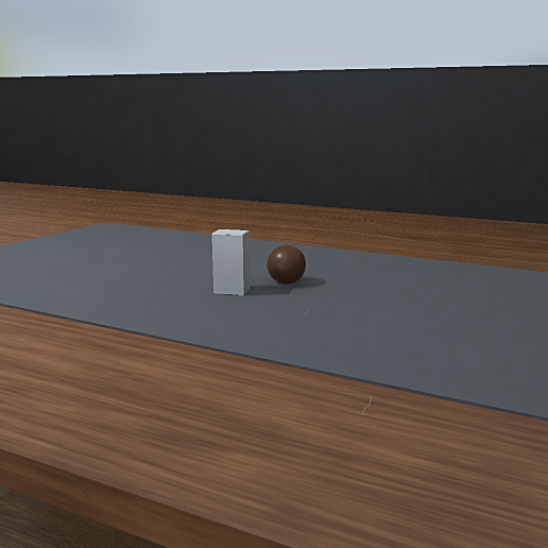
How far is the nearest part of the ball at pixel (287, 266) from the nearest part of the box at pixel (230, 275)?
23 millimeters.
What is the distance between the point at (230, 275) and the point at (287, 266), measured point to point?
58 millimeters.
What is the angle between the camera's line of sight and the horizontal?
16 deg.
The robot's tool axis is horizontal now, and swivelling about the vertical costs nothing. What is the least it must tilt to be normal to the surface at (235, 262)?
0 deg.
